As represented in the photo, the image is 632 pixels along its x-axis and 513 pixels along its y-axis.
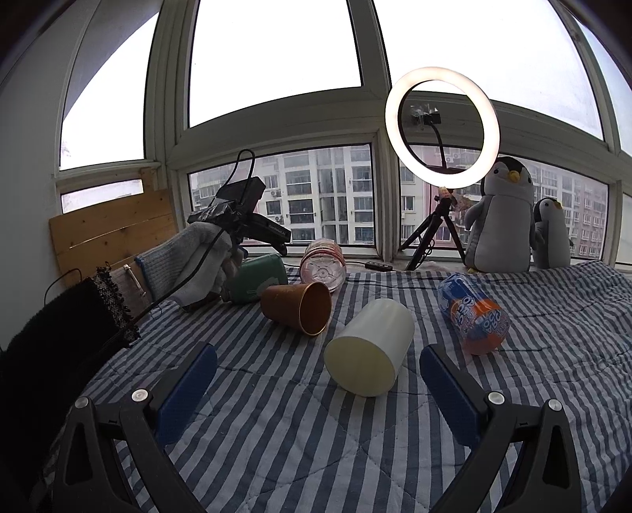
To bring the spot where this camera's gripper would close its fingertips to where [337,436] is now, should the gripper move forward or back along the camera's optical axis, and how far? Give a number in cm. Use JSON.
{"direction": "forward", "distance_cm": 5.0}

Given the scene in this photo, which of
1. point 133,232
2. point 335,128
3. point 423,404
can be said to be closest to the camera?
point 423,404

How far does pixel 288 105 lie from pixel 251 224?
41.9 centimetres

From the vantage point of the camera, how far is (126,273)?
22.1cm

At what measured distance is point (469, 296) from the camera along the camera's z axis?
0.268m

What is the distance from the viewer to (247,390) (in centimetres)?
23.9

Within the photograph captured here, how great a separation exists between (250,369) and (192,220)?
0.230 m

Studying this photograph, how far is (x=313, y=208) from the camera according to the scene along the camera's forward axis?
2.255ft

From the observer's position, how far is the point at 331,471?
0.145 metres

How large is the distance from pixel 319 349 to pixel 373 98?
1.866 ft

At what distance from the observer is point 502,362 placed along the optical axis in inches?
8.68

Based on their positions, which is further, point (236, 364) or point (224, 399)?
point (236, 364)

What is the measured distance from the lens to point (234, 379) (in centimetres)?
25.5

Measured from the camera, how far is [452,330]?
299 millimetres

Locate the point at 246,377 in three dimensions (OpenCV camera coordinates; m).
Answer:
(-0.081, 0.120, 0.256)

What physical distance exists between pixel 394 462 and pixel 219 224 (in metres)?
0.336

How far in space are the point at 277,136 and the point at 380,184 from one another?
0.299 metres

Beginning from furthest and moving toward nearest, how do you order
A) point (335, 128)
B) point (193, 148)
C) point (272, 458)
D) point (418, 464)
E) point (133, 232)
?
point (193, 148) > point (133, 232) > point (335, 128) > point (272, 458) > point (418, 464)

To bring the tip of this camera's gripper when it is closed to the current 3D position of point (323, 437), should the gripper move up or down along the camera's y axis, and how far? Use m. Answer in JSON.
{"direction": "down", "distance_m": 0.107}

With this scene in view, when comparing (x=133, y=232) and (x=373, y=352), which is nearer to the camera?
(x=373, y=352)

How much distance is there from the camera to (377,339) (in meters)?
0.206

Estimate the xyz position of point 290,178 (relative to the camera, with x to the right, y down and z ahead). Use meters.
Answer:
(-0.075, -0.278, 0.669)

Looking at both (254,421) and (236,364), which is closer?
(254,421)

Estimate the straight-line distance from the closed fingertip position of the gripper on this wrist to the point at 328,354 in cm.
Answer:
10.9

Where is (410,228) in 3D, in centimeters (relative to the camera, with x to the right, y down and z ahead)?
(25.0, -12.2, 61.1)

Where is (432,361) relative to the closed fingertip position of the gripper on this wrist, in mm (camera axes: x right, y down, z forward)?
(48, 1, -38)

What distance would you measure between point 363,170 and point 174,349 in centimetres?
59.6
